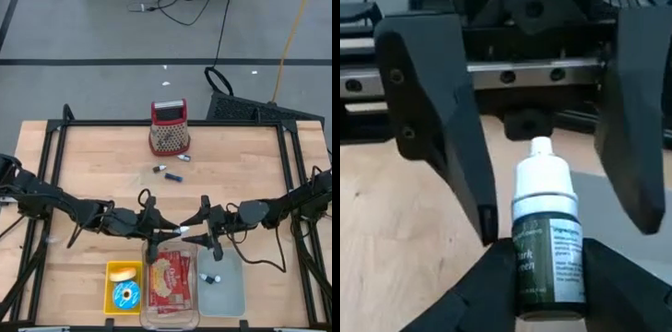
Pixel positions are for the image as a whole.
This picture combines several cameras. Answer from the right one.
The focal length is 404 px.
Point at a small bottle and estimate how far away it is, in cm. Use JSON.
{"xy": [549, 259], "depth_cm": 9.6}
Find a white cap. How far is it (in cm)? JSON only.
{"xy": [540, 184], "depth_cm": 10.6}
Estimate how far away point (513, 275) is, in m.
0.086
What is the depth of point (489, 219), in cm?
10.6
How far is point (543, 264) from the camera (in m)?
0.095
